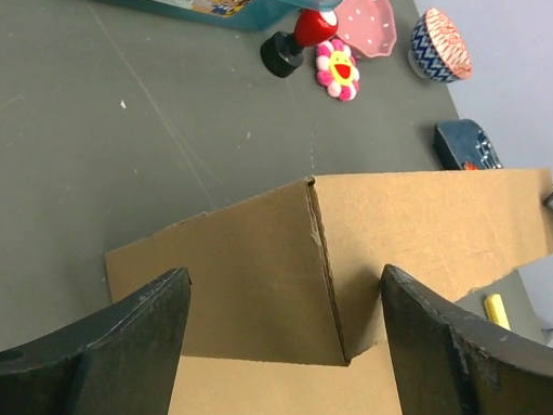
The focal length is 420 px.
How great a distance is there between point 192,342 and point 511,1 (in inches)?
29.61

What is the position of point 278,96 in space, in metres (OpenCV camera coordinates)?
(0.002, -0.110, 0.426)

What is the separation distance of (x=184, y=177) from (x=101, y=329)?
243 mm

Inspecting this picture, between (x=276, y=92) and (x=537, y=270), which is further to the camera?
(x=537, y=270)

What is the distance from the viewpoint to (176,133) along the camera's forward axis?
0.33 meters

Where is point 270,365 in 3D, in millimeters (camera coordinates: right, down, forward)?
(-5, 121, 318)

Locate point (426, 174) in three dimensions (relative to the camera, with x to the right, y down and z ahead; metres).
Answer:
(0.065, -0.014, 0.183)

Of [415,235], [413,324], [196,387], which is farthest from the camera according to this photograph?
[196,387]

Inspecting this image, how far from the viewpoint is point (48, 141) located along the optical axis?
0.27 metres

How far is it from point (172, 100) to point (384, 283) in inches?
10.14

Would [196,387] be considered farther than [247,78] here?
No

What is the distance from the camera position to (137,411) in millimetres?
99

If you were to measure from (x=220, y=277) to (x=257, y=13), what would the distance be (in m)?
0.30

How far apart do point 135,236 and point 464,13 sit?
0.71 meters

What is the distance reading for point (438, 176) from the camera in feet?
0.62

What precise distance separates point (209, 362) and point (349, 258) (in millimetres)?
189

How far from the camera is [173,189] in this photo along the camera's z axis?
1.038 feet

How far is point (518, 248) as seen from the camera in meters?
0.24

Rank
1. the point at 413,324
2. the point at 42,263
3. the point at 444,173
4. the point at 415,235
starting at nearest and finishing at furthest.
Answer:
1. the point at 413,324
2. the point at 415,235
3. the point at 444,173
4. the point at 42,263

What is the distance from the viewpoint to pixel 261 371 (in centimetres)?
31.3

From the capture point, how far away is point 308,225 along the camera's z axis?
0.13 meters

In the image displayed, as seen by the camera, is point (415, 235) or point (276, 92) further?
point (276, 92)

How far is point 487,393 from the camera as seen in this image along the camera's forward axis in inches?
2.72
